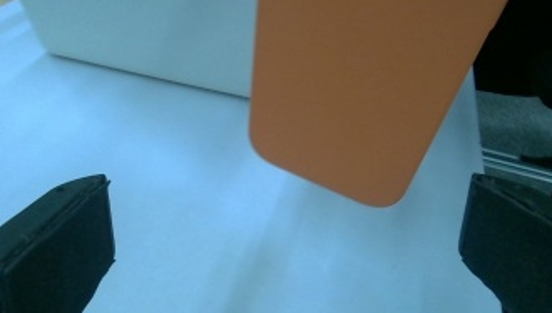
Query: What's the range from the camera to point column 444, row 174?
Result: Around 0.26 meters.
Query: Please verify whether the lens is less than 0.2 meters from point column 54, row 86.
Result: no
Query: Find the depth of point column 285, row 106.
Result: About 0.15 meters from the camera.
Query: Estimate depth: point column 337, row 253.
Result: Close to 0.21 meters.
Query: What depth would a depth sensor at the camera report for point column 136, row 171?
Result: The depth is 0.24 meters.
